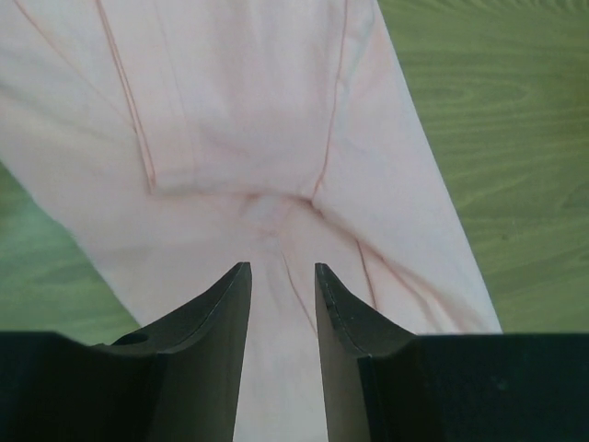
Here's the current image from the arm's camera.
1. Check whether the distance from the camera to the spot at pixel (256, 51) exceeds 30cm.
No.
2. how far behind the spot at pixel (302, 364), depth-wise, is the spot at pixel (492, 154)? Round it.
Approximately 4cm.
3. Along the viewing direction, how far away is the spot at pixel (116, 180)? Round it.
Approximately 21cm.
